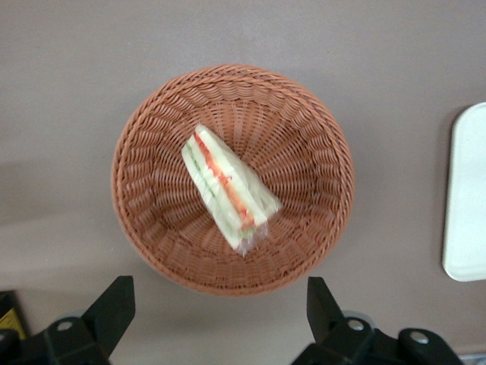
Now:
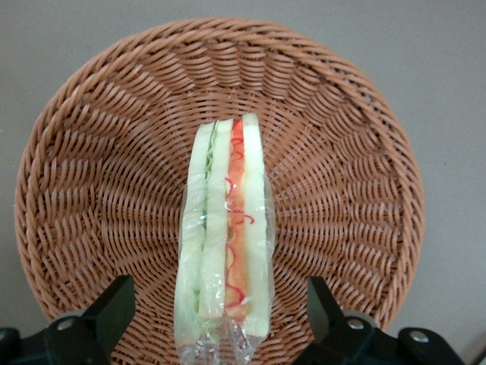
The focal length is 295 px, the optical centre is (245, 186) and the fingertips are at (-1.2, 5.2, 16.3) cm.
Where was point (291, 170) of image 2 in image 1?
[243, 129]
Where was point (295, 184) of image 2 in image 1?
[250, 138]
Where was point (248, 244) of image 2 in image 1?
[235, 188]
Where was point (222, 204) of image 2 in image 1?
[214, 180]
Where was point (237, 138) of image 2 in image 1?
[200, 143]
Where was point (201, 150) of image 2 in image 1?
[189, 162]
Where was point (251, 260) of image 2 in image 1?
[240, 194]
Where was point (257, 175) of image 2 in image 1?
[219, 155]
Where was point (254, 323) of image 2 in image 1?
[258, 218]
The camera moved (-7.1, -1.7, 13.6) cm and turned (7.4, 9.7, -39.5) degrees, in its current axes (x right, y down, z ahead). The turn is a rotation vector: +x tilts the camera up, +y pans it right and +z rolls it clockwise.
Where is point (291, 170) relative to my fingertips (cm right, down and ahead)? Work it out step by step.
Match in image 1: (243, 129)
Lens distortion: small
With the camera's turn undone = (243, 129) rotated by (-7.4, -9.7, 39.5) degrees = (221, 160)
Shift in x = 221 - 291 = -70 px
Pixels from centre = 221 - 245 = -24 px
Depth = (focal length × move right - pixels from centre × move ahead) / shift = (295 × (-7.1) - (-24) × 13.6) / (-70) = (-2094.5 - (-326.4)) / (-70) = -1768.1 / (-70) = 25.3 cm
Right of the camera = (x - centre x) × depth / focal length = (291 - 245) × 25.3 / 295 = 3.9 cm
Down from the camera = (y - centre y) × depth / focal length = (170 - 186) × 25.3 / 295 = -1.4 cm
From the fingertips = (right, down, depth) - fingertips = (3.9, -1.4, 25.3) - (-1.2, 5.2, 16.3) = (5.1, -6.6, 9.0) cm
Between the fingers? no
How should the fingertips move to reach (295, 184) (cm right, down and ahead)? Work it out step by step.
Match in image 1: (250, 138)
Lens distortion: small
With the camera's turn undone = (250, 138) rotated by (-7.4, -9.7, 39.5) degrees = (221, 171)
Shift in x = 221 - 295 = -74 px
Pixels from centre = 221 - 245 = -24 px
Depth = (focal length × move right - pixels from centre × move ahead) / shift = (295 × (-7.1) - (-24) × 13.6) / (-74) = (-2094.5 - (-326.4)) / (-74) = -1768.1 / (-74) = 23.9 cm
Right of the camera = (x - centre x) × depth / focal length = (295 - 245) × 23.9 / 295 = 4.1 cm
Down from the camera = (y - centre y) × depth / focal length = (184 - 186) × 23.9 / 295 = -0.2 cm
From the fingertips = (right, down, depth) - fingertips = (4.1, -0.2, 23.9) - (-1.2, 5.2, 16.3) = (5.3, -5.4, 7.6) cm
Between the fingers? no
